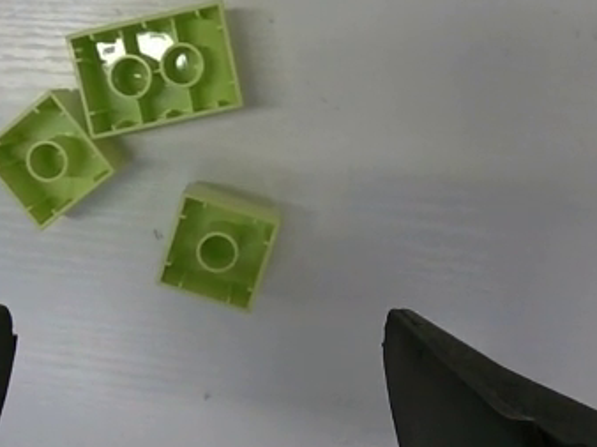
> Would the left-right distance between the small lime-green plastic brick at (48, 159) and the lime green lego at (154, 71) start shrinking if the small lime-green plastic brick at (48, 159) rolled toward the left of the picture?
No.
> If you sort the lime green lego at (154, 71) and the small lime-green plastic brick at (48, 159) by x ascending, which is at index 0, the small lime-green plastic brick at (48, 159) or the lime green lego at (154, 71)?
The small lime-green plastic brick.
